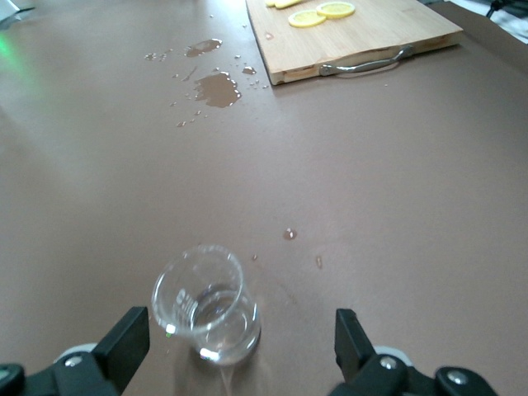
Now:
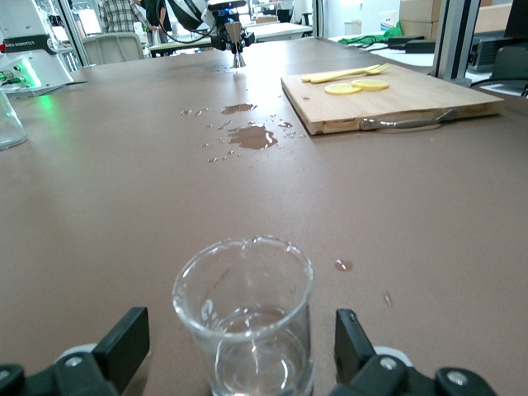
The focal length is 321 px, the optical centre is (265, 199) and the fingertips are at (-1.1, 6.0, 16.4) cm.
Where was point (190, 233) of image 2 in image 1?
[167, 213]
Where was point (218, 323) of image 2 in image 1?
[191, 303]
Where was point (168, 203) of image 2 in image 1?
[146, 179]
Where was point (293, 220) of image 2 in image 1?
[252, 192]
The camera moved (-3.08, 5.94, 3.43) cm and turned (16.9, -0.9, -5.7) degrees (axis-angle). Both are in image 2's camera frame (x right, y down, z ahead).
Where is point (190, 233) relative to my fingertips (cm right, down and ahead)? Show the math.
In image 1: (167, 213)
Lens distortion: small
Without the rotation = (167, 213) rotated by (-16.9, 0.9, 5.7) degrees = (162, 301)
Disparity in y = 301 - 233 = 68 px
Pixels from centre = 301 - 199 = 102 px
Depth = (focal length * move down - pixels from centre * move ahead) / disparity = (321 * 5.94 - 102 * 3.43) / 68 = (1906.74 - 349.86) / 68 = 1556.88 / 68 = 22.9 cm
Right of the camera = (x - centre x) * depth / focal length = (190 - 265) * 22.9 / 321 = -5.4 cm
Down from the camera = (y - centre y) * depth / focal length = (233 - 199) * 22.9 / 321 = 2.4 cm
From the fingertips = (right, down, depth) - fingertips = (-5.4, 2.4, 22.9) - (-1.1, 6.0, 16.4) = (-4.3, -3.6, 6.5) cm
Would closing now pinch that exact spot? no
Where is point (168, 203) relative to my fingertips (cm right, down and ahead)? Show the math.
In image 1: (146, 179)
Lens distortion: small
Without the rotation = (146, 179) rotated by (-16.9, 0.9, 5.7) degrees = (147, 263)
Disparity in y = 263 - 203 = 60 px
Pixels from centre = 263 - 199 = 64 px
Depth = (focal length * move down - pixels from centre * move ahead) / disparity = (321 * 5.94 - 64 * 3.43) / 60 = (1906.74 - 219.52) / 60 = 1687.22 / 60 = 28.1 cm
Right of the camera = (x - centre x) * depth / focal length = (168 - 265) * 28.1 / 321 = -8.5 cm
Down from the camera = (y - centre y) * depth / focal length = (203 - 199) * 28.1 / 321 = 0.4 cm
From the fingertips = (right, down, depth) - fingertips = (-8.5, 0.4, 28.1) - (-1.1, 6.0, 16.4) = (-7.4, -5.6, 11.7) cm
Would closing now pinch that exact spot? no
